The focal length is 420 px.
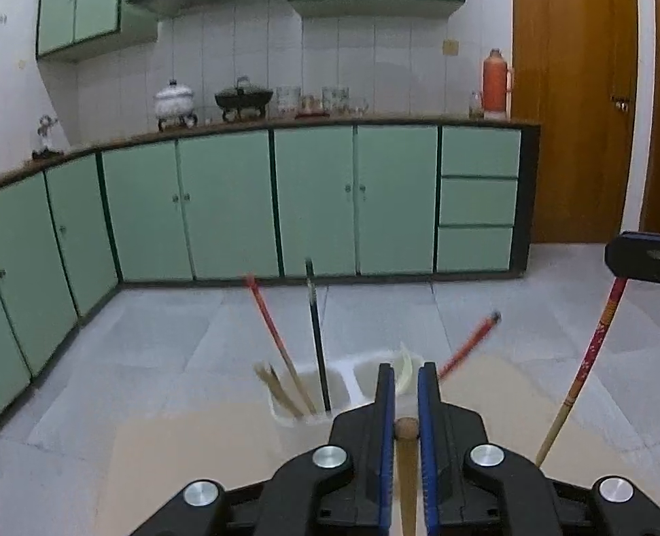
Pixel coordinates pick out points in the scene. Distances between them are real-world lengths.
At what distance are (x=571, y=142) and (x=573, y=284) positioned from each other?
2.991 feet

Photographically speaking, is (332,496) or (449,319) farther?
(449,319)

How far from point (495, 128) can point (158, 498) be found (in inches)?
69.19

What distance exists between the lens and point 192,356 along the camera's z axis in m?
1.510

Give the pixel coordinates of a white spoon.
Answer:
[406, 363]

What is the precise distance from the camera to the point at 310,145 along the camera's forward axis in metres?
1.737

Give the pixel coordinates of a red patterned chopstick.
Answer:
(584, 366)

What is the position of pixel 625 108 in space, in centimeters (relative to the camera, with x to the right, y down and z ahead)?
(177.6, -101.1, 194.8)

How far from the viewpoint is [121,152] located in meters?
1.807

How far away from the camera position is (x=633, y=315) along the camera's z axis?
1491 millimetres

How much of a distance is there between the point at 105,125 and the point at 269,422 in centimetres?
251.1

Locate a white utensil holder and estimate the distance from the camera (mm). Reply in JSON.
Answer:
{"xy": [338, 383], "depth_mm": 380}

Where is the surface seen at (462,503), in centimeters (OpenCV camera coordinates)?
(2.4, 4.5, 6.8)

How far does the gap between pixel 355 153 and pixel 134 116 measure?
4.906 ft

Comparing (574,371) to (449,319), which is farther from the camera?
(449,319)

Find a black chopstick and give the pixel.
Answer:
(316, 335)

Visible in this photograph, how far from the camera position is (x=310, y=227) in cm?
188.7

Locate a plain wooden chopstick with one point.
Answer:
(407, 485)

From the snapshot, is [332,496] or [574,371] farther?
[574,371]

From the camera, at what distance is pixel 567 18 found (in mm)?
1788

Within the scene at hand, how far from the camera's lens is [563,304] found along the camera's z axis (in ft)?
5.458

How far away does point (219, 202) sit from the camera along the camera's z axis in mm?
1874
